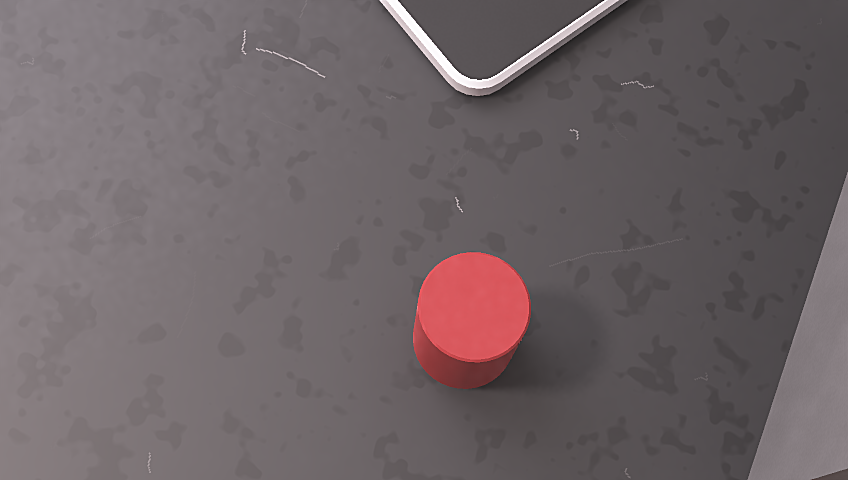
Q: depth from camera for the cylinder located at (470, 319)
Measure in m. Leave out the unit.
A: 0.285
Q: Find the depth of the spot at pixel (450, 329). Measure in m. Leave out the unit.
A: 0.284
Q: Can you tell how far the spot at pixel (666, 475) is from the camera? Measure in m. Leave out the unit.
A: 0.312
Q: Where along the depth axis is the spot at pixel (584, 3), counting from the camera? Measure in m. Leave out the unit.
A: 0.344
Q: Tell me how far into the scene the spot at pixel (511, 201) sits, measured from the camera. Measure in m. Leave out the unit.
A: 0.333
